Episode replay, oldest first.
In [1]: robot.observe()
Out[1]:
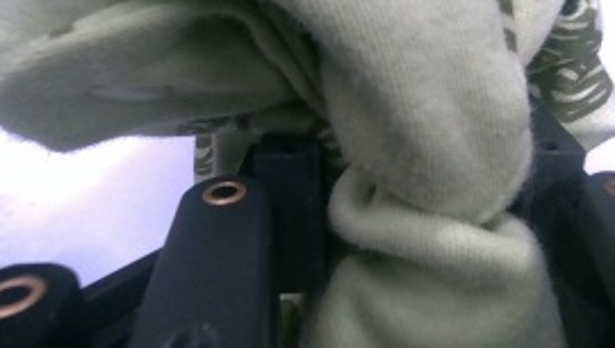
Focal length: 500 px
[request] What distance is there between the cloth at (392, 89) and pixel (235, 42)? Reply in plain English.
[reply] The estimated distance from pixel (235, 42) to the cloth at (392, 89) is 2.9 centimetres.
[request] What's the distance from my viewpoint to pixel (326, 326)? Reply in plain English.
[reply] The picture puts pixel (326, 326) at a depth of 8.9 centimetres.
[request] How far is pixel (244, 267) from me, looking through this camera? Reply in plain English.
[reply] Seen from the camera, pixel (244, 267) lies at a depth of 6.7 centimetres.
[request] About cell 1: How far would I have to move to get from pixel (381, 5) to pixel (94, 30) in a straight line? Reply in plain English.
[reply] The vector from pixel (381, 5) to pixel (94, 30) has a length of 4.3 centimetres.
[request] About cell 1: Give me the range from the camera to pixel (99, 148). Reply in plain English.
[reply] Pixel (99, 148) sits 35.2 centimetres from the camera.
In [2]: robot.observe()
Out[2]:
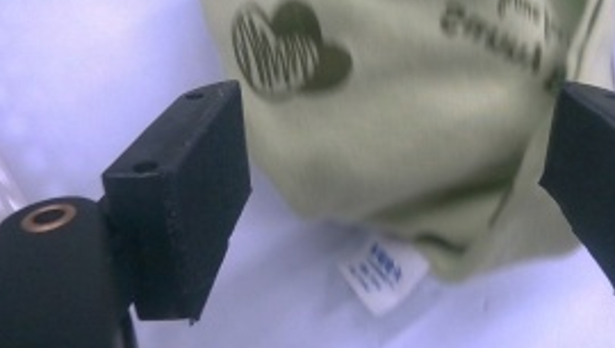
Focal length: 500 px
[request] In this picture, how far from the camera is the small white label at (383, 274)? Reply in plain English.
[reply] The camera is separated from the small white label at (383, 274) by 16.3 centimetres.
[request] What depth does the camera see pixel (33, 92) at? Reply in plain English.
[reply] Measured from the camera, pixel (33, 92) is 18.1 centimetres away.
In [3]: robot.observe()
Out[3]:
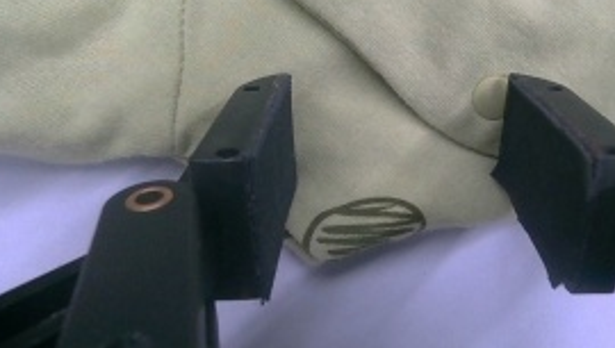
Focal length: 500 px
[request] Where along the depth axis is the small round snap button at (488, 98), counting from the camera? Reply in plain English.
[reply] In camera coordinates, the small round snap button at (488, 98) has a depth of 9.9 centimetres.
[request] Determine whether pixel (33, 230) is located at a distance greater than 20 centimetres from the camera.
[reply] no
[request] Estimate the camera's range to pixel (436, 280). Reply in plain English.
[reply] In this image, the depth of pixel (436, 280) is roughly 10.5 centimetres.
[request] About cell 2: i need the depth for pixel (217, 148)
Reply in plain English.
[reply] In camera coordinates, pixel (217, 148) has a depth of 9.3 centimetres.
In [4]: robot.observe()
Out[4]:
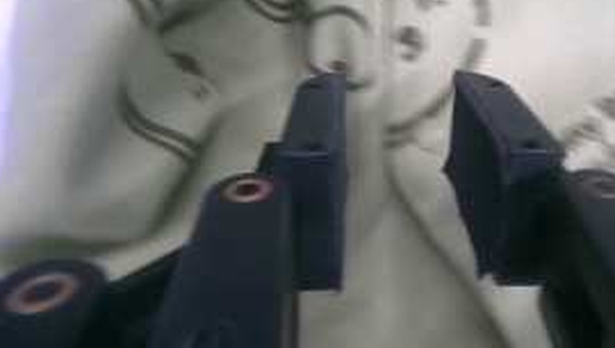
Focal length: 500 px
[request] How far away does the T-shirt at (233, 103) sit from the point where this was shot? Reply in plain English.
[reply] Measured from the camera, the T-shirt at (233, 103) is 11.9 centimetres away.
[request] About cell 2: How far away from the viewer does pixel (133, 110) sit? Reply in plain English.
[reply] The camera is separated from pixel (133, 110) by 17.9 centimetres.
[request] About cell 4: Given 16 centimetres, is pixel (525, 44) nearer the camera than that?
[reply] yes
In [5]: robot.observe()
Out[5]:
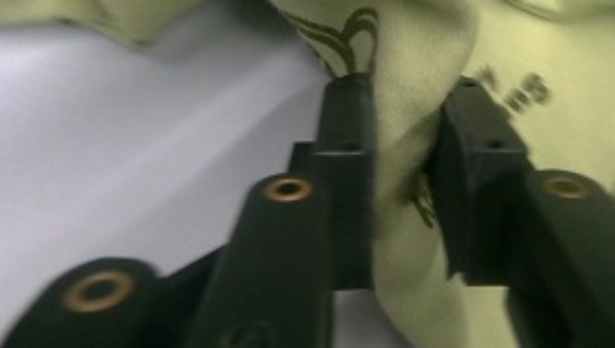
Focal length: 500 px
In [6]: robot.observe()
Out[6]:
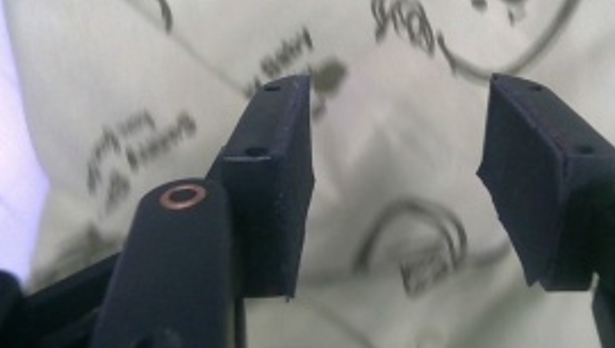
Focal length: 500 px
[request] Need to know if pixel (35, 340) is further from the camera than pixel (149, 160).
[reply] no
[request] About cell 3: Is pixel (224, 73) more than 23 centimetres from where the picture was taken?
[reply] no
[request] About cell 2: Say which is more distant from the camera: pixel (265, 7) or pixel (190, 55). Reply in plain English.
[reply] Comparing pixel (265, 7) with pixel (190, 55), the object at greater depth is pixel (190, 55).
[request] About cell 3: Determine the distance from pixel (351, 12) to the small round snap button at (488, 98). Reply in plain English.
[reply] Measured point to point, pixel (351, 12) and the small round snap button at (488, 98) are 3.4 centimetres apart.
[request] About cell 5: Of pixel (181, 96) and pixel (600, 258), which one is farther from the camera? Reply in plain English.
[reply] From the camera's viewpoint, the farther of pixel (600, 258) and pixel (181, 96) is pixel (181, 96).
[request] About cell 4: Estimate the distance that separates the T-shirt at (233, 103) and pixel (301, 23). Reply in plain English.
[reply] The straight-line distance between the T-shirt at (233, 103) and pixel (301, 23) is 2.9 centimetres.
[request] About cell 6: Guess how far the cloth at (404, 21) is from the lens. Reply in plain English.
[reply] Relative to the camera, the cloth at (404, 21) sits at a depth of 17.6 centimetres.
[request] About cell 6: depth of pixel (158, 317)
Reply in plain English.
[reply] The camera sees pixel (158, 317) at a depth of 5.9 centimetres.
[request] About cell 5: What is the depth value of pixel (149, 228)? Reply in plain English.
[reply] Measured from the camera, pixel (149, 228) is 10.5 centimetres away.
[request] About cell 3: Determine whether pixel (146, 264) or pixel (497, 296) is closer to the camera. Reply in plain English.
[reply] Of pixel (146, 264) and pixel (497, 296), the camera is closer to pixel (146, 264).
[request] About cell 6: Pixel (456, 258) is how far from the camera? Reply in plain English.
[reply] The z-distance from the camera to pixel (456, 258) is 15.7 centimetres.
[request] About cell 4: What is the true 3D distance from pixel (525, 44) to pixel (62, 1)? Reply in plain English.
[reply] A straight line from pixel (525, 44) to pixel (62, 1) would be 11.0 centimetres long.
